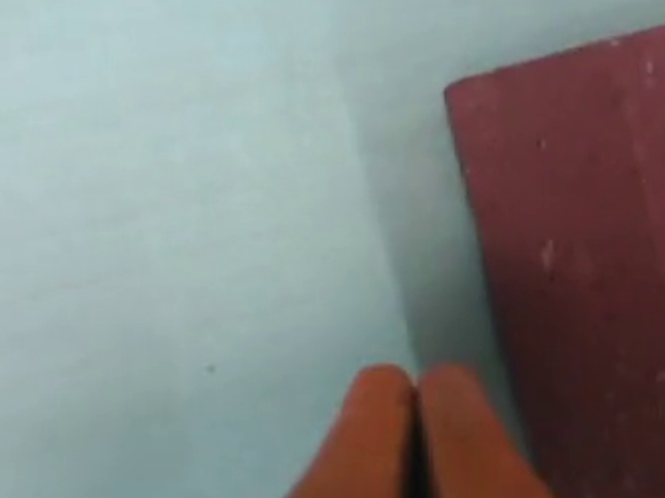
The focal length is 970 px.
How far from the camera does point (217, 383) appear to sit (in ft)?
0.568

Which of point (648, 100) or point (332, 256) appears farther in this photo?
point (332, 256)

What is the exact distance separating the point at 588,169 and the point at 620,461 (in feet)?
0.173

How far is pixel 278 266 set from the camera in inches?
6.97

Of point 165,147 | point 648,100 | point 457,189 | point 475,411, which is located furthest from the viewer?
point 457,189

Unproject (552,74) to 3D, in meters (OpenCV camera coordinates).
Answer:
(0.036, -0.029, 0.156)

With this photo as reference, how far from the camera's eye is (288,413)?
0.178 m

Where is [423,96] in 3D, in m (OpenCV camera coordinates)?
(0.018, -0.030, 0.188)

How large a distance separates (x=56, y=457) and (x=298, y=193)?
59mm

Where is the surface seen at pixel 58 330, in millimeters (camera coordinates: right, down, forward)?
(-44, 13, 163)

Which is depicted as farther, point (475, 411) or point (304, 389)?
point (304, 389)

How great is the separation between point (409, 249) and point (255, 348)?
0.116 ft

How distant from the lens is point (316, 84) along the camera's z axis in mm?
179

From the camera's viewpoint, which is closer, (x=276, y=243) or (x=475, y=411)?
(x=475, y=411)

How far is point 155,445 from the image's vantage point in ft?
0.556

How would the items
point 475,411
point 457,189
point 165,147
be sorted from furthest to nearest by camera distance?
point 457,189 > point 165,147 > point 475,411

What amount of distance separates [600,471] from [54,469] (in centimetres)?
9.4

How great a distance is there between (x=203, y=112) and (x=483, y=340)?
71mm

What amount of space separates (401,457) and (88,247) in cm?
8.7

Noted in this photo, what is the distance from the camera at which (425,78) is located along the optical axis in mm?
188

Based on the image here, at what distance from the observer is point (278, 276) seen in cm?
17.7

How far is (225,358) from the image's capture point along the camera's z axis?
174 mm

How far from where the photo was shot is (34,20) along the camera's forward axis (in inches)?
6.30
